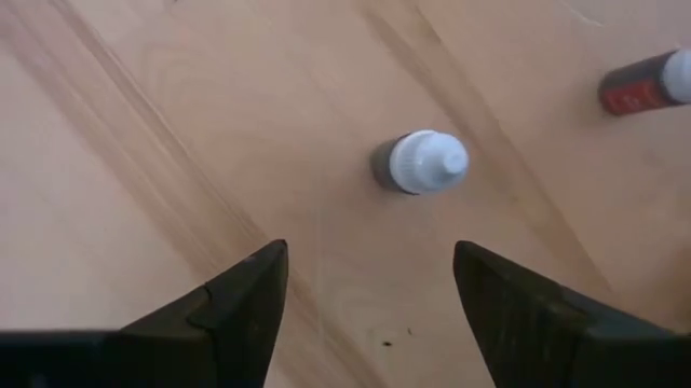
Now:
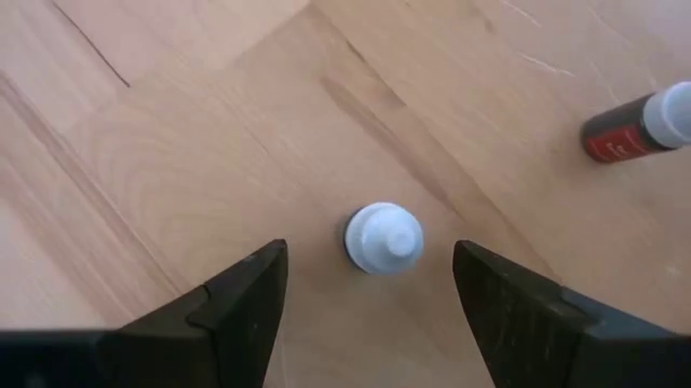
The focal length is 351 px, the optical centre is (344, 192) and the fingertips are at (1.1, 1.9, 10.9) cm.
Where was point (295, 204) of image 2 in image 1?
[332, 129]
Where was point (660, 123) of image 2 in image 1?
[678, 80]
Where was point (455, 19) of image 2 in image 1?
out of view
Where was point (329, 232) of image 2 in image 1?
[365, 157]
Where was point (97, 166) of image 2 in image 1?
[145, 79]
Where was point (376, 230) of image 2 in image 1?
[432, 151]
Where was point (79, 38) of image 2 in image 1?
out of view
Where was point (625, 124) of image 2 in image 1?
[644, 78]
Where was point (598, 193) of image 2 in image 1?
[606, 141]
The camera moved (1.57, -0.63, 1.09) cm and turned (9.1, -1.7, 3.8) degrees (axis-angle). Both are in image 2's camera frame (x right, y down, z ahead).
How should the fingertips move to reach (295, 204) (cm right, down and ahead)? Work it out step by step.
Match in image 1: (332, 129)
Lens distortion: small
With the camera's turn undone = (332, 129) rotated by (-9.1, 1.7, -3.8) degrees = (340, 186)
Shift in x = 340 - 295 = 45 px
Pixels from centre = 340 - 344 = -4 px
Depth = (focal length * move right - pixels from centre * move ahead) / shift = (351 * 1.57 - (-4) * 1.09) / 45 = (551.07 - (-4.36)) / 45 = 555.43 / 45 = 12.3 cm
Right of the camera = (x - centre x) * depth / focal length = (295 - 344) * 12.3 / 351 = -1.7 cm
Down from the camera = (y - centre y) * depth / focal length = (204 - 192) * 12.3 / 351 = 0.4 cm
From the fingertips = (right, down, depth) - fingertips = (-1.7, 0.4, 12.3) - (1.1, 1.9, 10.9) = (-2.8, -1.5, 1.4) cm
Between the fingers? no
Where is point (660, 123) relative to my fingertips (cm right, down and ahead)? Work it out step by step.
Match in image 1: (678, 80)
Lens distortion: small
With the camera's turn undone = (678, 80) rotated by (-9.1, 1.7, -3.8) degrees = (677, 115)
Shift in x = 677 - 660 = 17 px
Pixels from centre = 677 - 344 = 333 px
Depth = (focal length * move right - pixels from centre * move ahead) / shift = (351 * 1.57 - 333 * 1.09) / 17 = (551.07 - 362.97) / 17 = 188.1 / 17 = 11.1 cm
Right of the camera = (x - centre x) * depth / focal length = (660 - 344) * 11.1 / 351 = 10.0 cm
Down from the camera = (y - centre y) * depth / focal length = (123 - 192) * 11.1 / 351 = -2.2 cm
From the fingertips = (right, down, depth) - fingertips = (10.0, -2.2, 11.1) - (1.1, 1.9, 10.9) = (8.9, -4.1, 0.2) cm
Between the fingers? no
